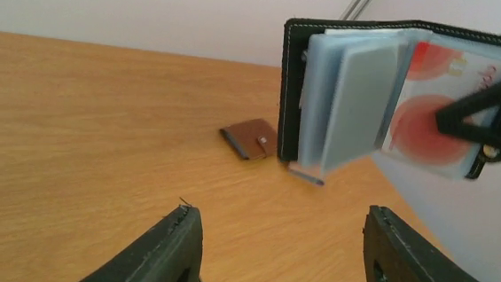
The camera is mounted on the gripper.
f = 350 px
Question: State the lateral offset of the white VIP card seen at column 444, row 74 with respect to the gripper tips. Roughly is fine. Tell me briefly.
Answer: Close to 102 millimetres right.

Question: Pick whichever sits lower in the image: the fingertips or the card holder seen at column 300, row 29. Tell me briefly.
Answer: The fingertips are lower in the image.

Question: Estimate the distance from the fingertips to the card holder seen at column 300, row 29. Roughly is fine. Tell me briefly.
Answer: Something like 136 millimetres.

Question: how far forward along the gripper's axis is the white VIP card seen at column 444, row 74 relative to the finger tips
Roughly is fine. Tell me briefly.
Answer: Approximately 137 millimetres.

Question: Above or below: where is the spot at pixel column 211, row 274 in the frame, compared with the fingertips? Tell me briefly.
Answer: The spot at pixel column 211, row 274 appears below the fingertips in the frame.

